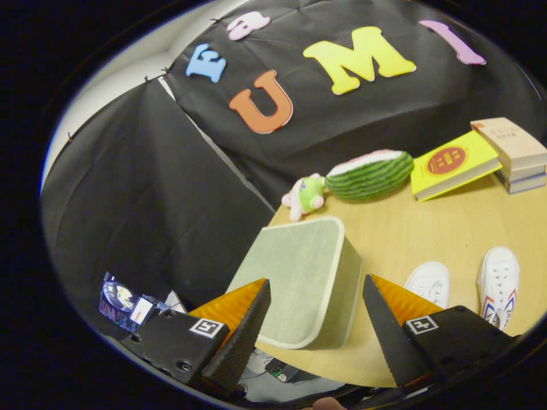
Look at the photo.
Comparing how far the yellow book seen at (455, 163) and the small plush toy seen at (305, 195) are from the camera, the farther is the small plush toy.
As the crow flies, pixel (378, 116) to the yellow book seen at (455, 163) is 384 mm.
The range from the camera to the wooden table seen at (447, 228) is 272 mm.
Depth comparison of the pale green fabric storage box seen at (302, 278) and pixel (379, 270): the farther is pixel (379, 270).
A straight line from the watermelon-shaped cushion seen at (369, 173) to the pale green fabric storage box seen at (302, 278) would be 381 mm long.
Of the watermelon-shaped cushion seen at (369, 173) and pixel (372, 148), nearest the camera position is the watermelon-shaped cushion seen at (369, 173).
